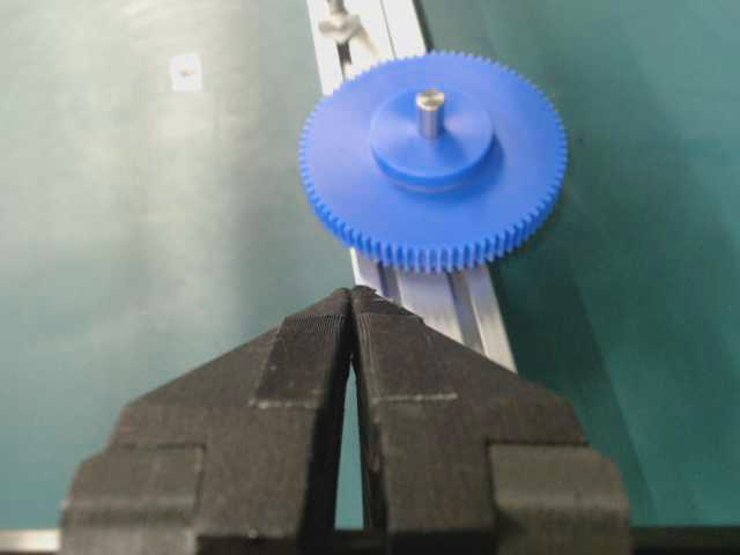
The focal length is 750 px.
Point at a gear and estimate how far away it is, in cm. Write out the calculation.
Location: (424, 201)
Edges: (305, 190), (564, 136)
Span in pixels = sqrt((564 - 305)^2 + (190 - 136)^2) = 265 px
Actual span ≈ 11.7 cm
Depth = focal length * actual span / span in pixels = 750 * 11.7 / 265 = 33.1 cm
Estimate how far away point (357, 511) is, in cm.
30.5
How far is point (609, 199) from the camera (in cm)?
37.7
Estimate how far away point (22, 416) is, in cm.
34.5
